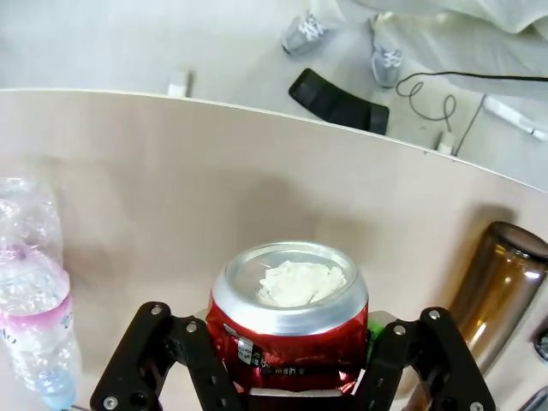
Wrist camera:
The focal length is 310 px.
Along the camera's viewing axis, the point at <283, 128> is 6 in out.
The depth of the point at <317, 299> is 4 in.
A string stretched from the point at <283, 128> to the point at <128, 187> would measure 3 in.
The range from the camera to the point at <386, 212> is 7 in.
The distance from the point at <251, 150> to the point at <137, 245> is 3 in.
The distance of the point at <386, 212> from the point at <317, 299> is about 4 in.
